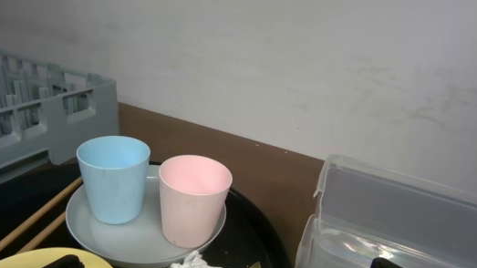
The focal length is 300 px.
Prompt: Picture the camera frozen in place: which way must the blue cup at [113, 155] move to reach the horizontal centre of the image? Format: JSON
Response: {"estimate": "right"}

Prompt: if the fingers only open to 4.8 cm, is the blue cup at [113, 155] too wide for them? Format: JSON
Response: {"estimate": true}

Prompt: Which way, right or left, should the plate at [129, 242] be shifted to be centred horizontally in the image? Format: JSON
Response: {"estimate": "right"}

Prompt: Up or down in the image: which way must the blue cup at [113, 155] move to reach the plate at [129, 242]? Format: JSON
Response: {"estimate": "down"}

